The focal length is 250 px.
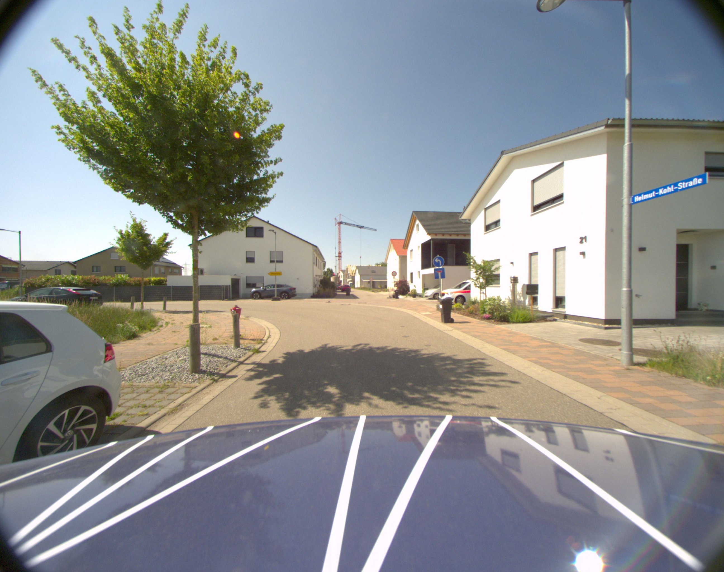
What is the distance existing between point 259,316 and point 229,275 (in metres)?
17.1

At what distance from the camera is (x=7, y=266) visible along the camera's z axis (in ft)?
175

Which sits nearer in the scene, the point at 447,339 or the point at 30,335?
the point at 30,335

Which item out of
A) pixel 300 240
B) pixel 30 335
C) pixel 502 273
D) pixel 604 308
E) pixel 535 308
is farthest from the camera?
pixel 300 240

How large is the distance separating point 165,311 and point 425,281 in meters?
22.8

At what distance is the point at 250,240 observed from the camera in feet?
93.6

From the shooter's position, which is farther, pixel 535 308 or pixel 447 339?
pixel 535 308

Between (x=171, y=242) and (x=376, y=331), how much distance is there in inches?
609

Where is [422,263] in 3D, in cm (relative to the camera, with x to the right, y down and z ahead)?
(646, -275, 2789)

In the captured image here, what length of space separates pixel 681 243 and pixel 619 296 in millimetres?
3501

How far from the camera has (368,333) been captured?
8742mm

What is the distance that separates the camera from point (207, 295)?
23816mm

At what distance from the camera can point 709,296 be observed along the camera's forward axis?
8058mm

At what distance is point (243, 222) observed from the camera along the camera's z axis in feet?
19.8

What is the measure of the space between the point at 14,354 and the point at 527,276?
520 inches

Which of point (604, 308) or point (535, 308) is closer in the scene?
point (604, 308)

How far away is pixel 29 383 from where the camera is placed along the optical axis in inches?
77.3

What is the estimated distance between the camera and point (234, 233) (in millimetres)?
6413

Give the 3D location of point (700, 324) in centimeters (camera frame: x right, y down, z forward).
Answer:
(985, 105, 743)

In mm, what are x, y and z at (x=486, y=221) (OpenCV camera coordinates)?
(6988, -3836, 14484)

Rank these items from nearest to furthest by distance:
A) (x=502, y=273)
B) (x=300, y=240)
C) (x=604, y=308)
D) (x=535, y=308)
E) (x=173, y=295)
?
1. (x=604, y=308)
2. (x=535, y=308)
3. (x=502, y=273)
4. (x=173, y=295)
5. (x=300, y=240)

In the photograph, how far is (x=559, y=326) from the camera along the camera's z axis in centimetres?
877

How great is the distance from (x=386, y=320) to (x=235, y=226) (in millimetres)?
7499
